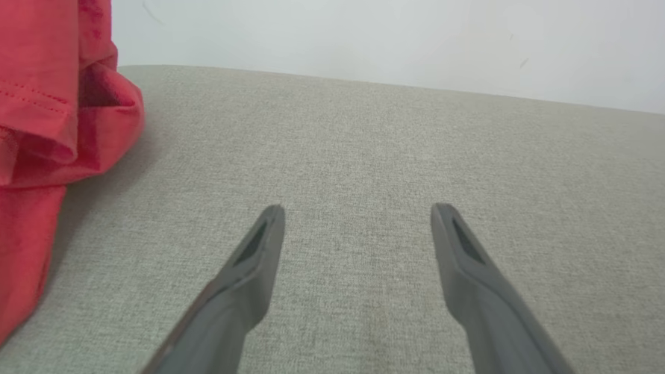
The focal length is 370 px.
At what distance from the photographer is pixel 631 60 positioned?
557 mm

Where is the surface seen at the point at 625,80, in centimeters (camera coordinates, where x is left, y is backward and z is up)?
(-49.4, -57.5, 18.1)

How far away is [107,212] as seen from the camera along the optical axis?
22.3 centimetres

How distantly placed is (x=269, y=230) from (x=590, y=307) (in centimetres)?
18.7

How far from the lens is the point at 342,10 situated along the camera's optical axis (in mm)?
572

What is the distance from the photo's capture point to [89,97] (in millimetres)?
219

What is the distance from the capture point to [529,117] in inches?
14.53

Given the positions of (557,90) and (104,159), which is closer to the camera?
(104,159)

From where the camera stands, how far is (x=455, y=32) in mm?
571

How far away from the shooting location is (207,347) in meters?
0.066

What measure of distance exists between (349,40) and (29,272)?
1.751ft

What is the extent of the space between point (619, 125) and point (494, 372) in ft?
1.414

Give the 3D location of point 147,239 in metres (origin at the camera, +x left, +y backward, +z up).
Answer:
(0.105, -0.208, -0.030)

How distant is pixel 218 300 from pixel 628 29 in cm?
72.3

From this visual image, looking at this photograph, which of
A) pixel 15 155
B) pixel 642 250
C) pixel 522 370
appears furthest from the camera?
pixel 642 250

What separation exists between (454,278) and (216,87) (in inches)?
14.29

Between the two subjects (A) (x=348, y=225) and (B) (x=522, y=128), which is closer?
(A) (x=348, y=225)

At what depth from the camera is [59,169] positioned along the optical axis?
19.7cm

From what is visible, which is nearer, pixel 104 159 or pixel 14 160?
pixel 14 160

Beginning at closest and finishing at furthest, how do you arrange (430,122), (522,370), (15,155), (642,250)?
(522,370)
(15,155)
(642,250)
(430,122)

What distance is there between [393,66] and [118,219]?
1.650 ft

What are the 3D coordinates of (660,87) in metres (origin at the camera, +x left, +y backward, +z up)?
(-0.560, -0.574, 0.172)

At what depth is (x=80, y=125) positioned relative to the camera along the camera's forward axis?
209 mm
